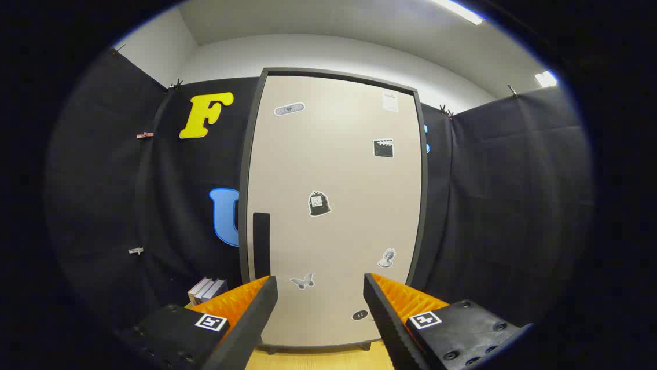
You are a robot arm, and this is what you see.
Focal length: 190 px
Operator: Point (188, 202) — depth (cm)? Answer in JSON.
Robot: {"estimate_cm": 71.2}
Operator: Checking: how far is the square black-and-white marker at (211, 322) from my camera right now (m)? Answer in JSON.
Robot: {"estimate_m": 0.054}
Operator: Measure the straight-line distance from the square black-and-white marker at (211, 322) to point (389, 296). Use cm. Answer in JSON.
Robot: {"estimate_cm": 11.0}
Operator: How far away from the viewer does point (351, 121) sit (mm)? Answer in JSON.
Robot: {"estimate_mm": 357}
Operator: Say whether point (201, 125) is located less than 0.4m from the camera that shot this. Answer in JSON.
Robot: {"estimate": false}
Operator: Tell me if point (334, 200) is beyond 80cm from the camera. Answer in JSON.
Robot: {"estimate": false}
